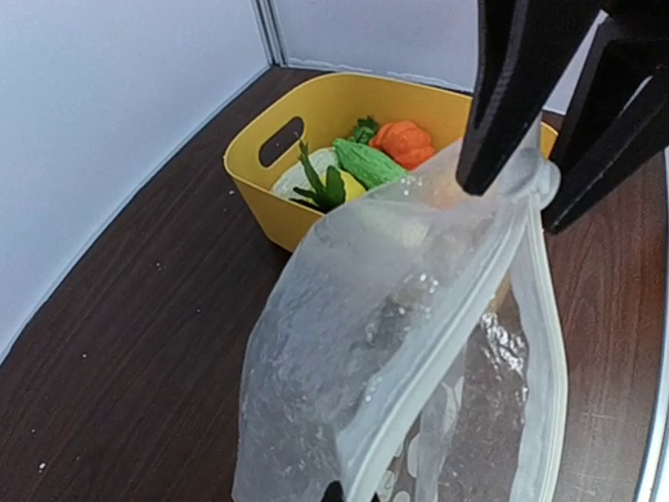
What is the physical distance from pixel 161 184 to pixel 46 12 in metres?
0.305

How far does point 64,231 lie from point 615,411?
695 millimetres

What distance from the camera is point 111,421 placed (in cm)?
38.1

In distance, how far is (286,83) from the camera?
2.424ft

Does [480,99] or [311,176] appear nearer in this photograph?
[480,99]

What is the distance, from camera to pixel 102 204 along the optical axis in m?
0.586

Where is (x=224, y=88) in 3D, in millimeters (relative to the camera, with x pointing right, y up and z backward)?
(-201, 299, -740)

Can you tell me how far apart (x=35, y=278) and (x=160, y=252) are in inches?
7.94

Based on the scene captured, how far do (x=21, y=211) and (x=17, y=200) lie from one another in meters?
0.017

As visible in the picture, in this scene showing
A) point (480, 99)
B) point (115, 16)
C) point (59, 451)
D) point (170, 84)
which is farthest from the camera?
point (170, 84)

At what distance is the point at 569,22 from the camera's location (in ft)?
0.222

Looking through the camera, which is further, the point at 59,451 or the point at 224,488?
the point at 59,451

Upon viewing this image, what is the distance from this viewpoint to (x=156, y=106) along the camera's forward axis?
0.624m

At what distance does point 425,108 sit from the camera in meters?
0.458

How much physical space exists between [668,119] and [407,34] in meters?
0.687

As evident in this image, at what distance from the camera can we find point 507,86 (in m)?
0.082

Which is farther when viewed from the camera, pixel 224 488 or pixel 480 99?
pixel 224 488

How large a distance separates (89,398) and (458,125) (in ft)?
1.640

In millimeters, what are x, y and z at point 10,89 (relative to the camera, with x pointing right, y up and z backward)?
(-400, 206, -411)

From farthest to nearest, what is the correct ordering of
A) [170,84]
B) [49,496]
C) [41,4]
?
1. [170,84]
2. [41,4]
3. [49,496]

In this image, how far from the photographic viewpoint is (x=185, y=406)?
15.05 inches

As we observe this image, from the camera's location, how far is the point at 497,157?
95 mm

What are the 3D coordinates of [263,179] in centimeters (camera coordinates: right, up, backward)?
(-7.7, 7.8, -46.2)
